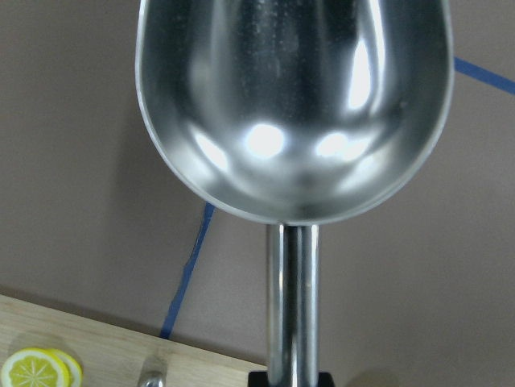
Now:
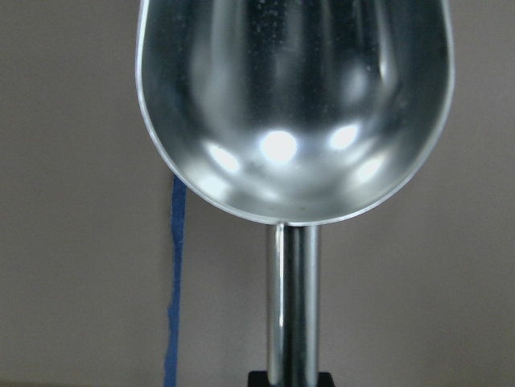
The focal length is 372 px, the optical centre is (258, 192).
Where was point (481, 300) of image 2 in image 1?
[414, 310]
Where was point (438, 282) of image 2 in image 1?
[388, 291]
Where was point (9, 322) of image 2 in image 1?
[53, 249]
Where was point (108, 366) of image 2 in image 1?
[124, 300]
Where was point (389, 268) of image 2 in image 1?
[357, 273]
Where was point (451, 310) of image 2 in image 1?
[392, 312]
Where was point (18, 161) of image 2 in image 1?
[98, 127]
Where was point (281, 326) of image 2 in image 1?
moved
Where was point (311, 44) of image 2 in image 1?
moved
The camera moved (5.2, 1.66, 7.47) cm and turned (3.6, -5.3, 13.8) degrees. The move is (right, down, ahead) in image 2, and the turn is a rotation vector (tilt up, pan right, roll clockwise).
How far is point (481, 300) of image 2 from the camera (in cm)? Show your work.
Match in image 1: (414, 310)
Lens distortion: small
With the camera's turn undone = (414, 310) rotated by (-3.6, 5.3, -13.8) degrees = (488, 294)
Parallax in x = 488 - 481 = 7 px, too small to triangulate
Depth by eye ≈ 28.2 cm
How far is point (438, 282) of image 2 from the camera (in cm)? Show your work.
Match in image 1: (388, 291)
Lens distortion: small
With the camera's turn undone = (388, 291) rotated by (-3.6, 5.3, -13.8) degrees = (455, 280)
Parallax in x = 455 - 438 = 17 px
Pixels from centre = 455 - 258 = 197 px
Depth = (focal length · move right - pixels from centre · move ahead) / parallax = (372 · 5.2 - 197 · 7.47) / 17 = (1934.4 - 1471.59) / 17 = 462.81 / 17 = 27.2 cm
